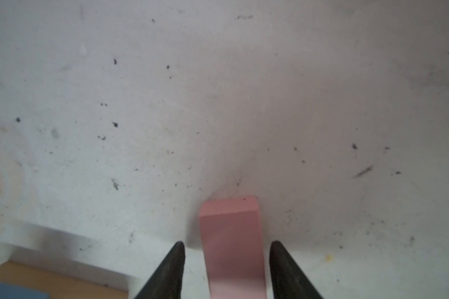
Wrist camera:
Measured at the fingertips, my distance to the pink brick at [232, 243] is 0.5 inches.
